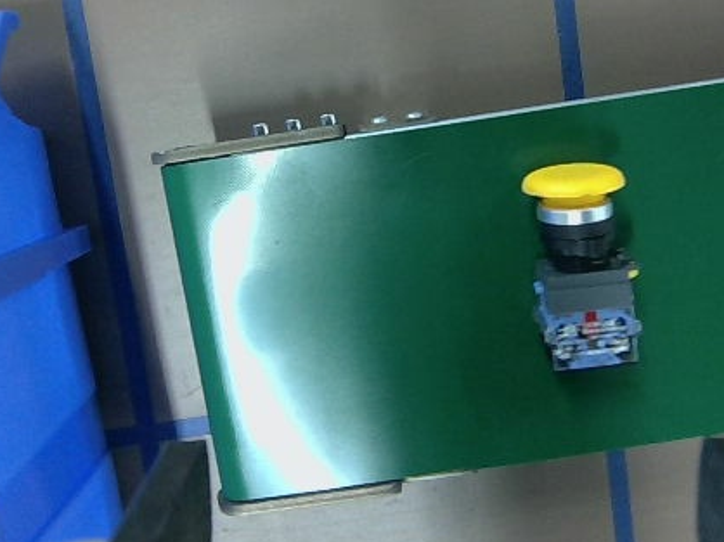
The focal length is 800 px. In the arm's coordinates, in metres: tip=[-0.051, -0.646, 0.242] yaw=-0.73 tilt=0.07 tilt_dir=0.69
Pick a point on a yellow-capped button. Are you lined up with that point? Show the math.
Yellow-capped button: at (581, 182)
Spot straight below the gripper: (428, 284)
Error right in the image ≈ 0.061 m
Error up in the image ≈ 0.043 m
Image right, in the arm's axes = (cos(yaw), sin(yaw)) = (cos(-0.73), sin(-0.73)) = (0.745, -0.667)
Image up, in the arm's axes = (-sin(yaw), cos(yaw)) = (0.667, 0.745)
Move = error right × image right + error up × image up = 0.061 × (0.745, -0.667) + 0.043 × (0.667, 0.745) = (0.074, -0.009) m
New position = tip + move = (-0.051, -0.646) + (0.074, -0.009) = (0.023, -0.655) m
Length of the move = √(0.074² + (-0.009)²) = 0.075 m
Lined up (within 0.02 m)? 0.075 ≥ 0.02, so no
